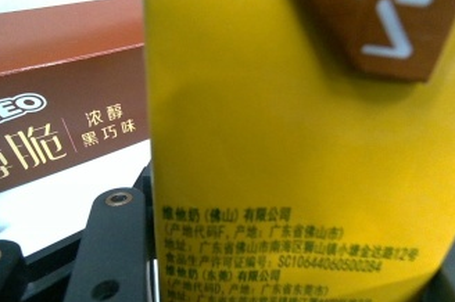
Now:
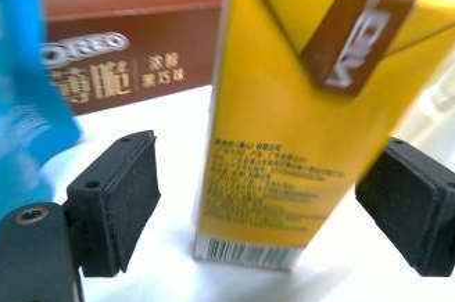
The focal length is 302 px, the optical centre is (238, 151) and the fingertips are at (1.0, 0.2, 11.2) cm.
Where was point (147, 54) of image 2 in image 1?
[82, 111]
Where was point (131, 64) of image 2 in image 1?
[60, 125]
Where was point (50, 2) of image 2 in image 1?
out of view
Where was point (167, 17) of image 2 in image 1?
[98, 63]
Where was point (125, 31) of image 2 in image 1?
[42, 89]
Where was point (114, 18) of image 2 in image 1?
[21, 76]
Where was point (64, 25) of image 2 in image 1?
out of view
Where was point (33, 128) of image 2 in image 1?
out of view
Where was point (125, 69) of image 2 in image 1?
[52, 132]
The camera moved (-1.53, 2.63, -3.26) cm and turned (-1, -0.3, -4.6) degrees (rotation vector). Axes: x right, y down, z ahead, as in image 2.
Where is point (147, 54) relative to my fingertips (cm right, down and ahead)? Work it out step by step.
Match in image 1: (82, 111)
Lens distortion: small
Corrected for the turn = (82, 111) rotated by (1, 0.3, 4.6) degrees = (87, 93)
Shift in x = 87 − 147 = -60 px
Pixels from centre = 87 − 238 = -151 px
Depth = (focal length × move right − pixels from centre × move ahead) ÷ shift = (302 × (-1.53) − (-151) × (-3.26)) ÷ (-60) = (-462.06 − 492.26) ÷ (-60) = -954.32 ÷ (-60) = 15.9 cm
Right of the camera = (x − centre x) × depth ÷ focal length = (147 − 238) × 15.9 ÷ 302 = -4.8 cm
Down from the camera = (y − centre y) × depth ÷ focal length = (54 − 151) × 15.9 ÷ 302 = -5.1 cm
Offset = (right, down, depth) − fingertips = (-4.8, -5.1, 15.9) − (1.0, 0.2, 11.2) = (-5.8, -5.3, 4.7) cm
Would closing now pinch that exact spot? no
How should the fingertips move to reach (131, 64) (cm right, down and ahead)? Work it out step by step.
Match in image 1: (60, 125)
Lens distortion: small
Corrected for the turn = (60, 125) rotated by (1, 0.3, 4.6) degrees = (65, 106)
Shift in x = 65 − 131 = -66 px
Pixels from centre = 65 − 238 = -173 px
Depth = (focal length × move right − pixels from centre × move ahead) ÷ shift = (302 × (-1.53) − (-173) × (-3.26)) ÷ (-66) = (-462.06 − 563.98) ÷ (-66) = -1026.04 ÷ (-66) = 15.5 cm
Right of the camera = (x − centre x) × depth ÷ focal length = (131 − 238) × 15.5 ÷ 302 = -5.5 cm
Down from the camera = (y − centre y) × depth ÷ focal length = (64 − 151) × 15.5 ÷ 302 = -4.5 cm
Offset = (right, down, depth) − fingertips = (-5.5, -4.5, 15.5) − (1.0, 0.2, 11.2) = (-6.5, -4.7, 4.3) cm
Would closing now pinch that exact spot? no
